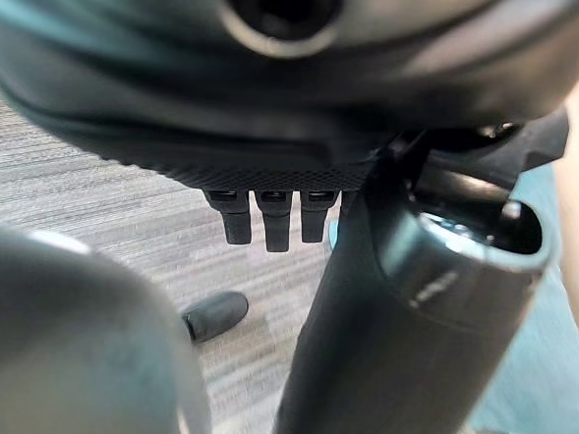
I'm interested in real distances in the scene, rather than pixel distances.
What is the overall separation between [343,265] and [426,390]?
0.032 metres

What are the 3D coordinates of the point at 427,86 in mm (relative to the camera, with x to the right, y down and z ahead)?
(23, -22, 49)

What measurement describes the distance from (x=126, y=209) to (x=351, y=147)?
0.622 meters

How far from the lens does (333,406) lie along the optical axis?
2.89 inches

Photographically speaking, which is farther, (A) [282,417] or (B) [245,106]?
(A) [282,417]

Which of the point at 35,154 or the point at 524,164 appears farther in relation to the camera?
the point at 35,154

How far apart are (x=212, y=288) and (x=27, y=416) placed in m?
0.489

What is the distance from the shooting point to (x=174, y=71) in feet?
0.161

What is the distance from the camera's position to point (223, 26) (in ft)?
0.146

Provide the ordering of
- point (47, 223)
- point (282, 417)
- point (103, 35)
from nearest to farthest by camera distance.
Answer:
point (103, 35) → point (282, 417) → point (47, 223)

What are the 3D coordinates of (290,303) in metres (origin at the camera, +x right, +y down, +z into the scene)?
(0.003, 0.183, 0.625)

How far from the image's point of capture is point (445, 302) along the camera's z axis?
0.184ft

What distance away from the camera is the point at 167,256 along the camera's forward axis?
1.929 ft

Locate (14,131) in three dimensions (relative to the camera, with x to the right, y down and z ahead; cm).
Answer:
(-50.9, -15.9, 58.2)

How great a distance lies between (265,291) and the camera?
0.618 meters

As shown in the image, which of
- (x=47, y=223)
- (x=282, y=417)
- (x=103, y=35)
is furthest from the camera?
(x=47, y=223)

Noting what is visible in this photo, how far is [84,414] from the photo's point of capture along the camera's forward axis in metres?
0.131

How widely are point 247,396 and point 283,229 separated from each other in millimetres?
513

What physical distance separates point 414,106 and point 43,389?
0.533 ft

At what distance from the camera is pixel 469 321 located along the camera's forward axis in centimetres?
5.5

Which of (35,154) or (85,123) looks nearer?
(85,123)

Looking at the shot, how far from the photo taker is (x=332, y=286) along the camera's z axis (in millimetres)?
75

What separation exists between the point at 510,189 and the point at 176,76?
0.064 meters
